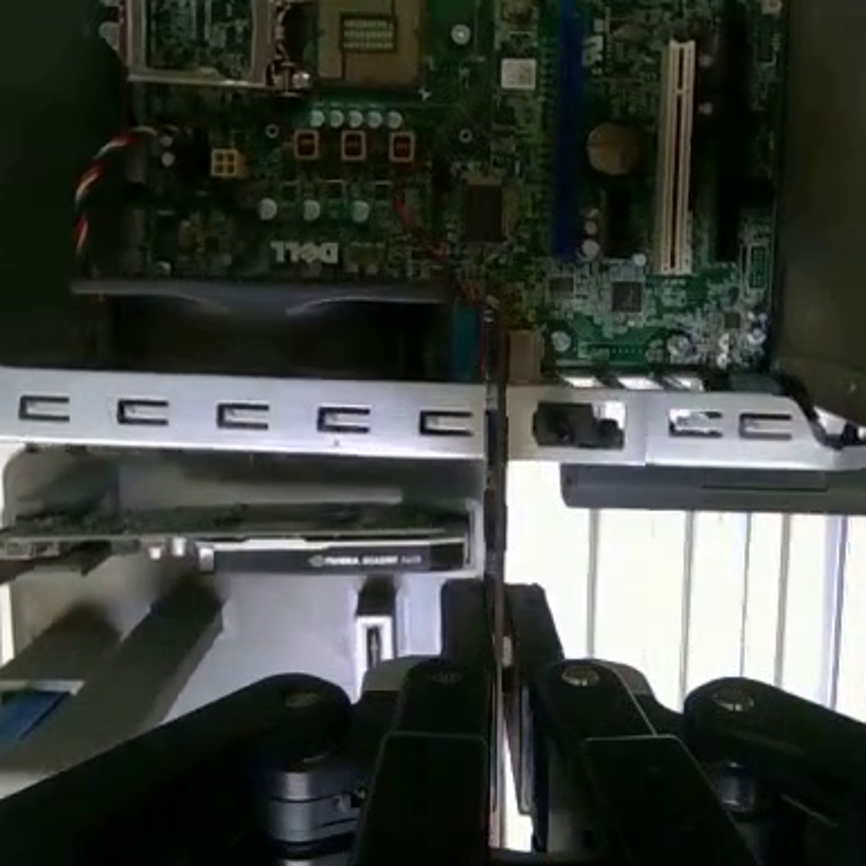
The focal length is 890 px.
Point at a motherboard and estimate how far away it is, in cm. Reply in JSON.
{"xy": [453, 39], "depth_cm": 33.6}
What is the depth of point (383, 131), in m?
0.344
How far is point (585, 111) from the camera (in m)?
0.341
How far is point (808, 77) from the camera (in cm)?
31.6
